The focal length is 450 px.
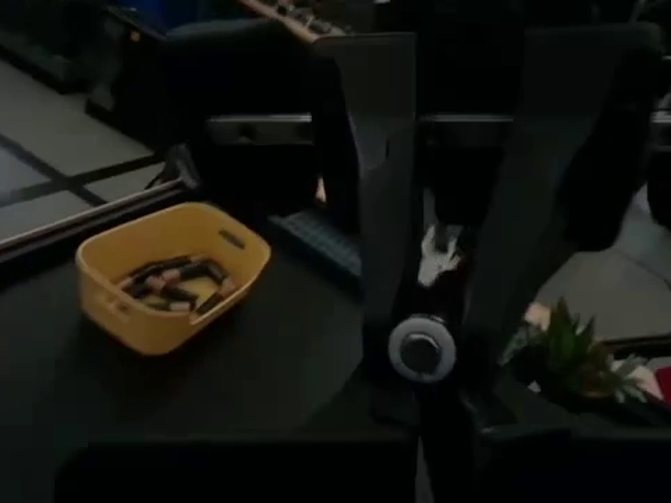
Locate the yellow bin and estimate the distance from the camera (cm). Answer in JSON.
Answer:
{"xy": [174, 274], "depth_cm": 45.5}

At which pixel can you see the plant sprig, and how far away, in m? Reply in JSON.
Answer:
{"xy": [571, 355], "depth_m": 0.501}

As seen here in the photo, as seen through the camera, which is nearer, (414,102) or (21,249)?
(414,102)

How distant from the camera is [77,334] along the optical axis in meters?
0.380

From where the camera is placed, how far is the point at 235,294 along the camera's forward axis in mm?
460

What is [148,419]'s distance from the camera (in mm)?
345

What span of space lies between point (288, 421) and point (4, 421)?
0.641 ft

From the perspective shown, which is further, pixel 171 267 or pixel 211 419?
pixel 171 267

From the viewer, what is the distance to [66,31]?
240.3 centimetres

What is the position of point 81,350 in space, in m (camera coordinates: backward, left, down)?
(-0.371, 0.199, 0.078)

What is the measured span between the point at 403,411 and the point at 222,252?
17.53 inches

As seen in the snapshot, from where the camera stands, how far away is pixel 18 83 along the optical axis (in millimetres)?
2478

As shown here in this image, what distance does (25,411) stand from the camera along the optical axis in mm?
317

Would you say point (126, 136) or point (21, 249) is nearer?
point (21, 249)

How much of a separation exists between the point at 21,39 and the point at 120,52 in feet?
2.226

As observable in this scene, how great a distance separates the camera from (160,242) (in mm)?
472

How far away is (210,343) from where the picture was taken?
1.397 ft

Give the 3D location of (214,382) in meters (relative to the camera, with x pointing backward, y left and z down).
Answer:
(-0.393, 0.102, 0.111)

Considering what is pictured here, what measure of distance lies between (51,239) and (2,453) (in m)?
0.214
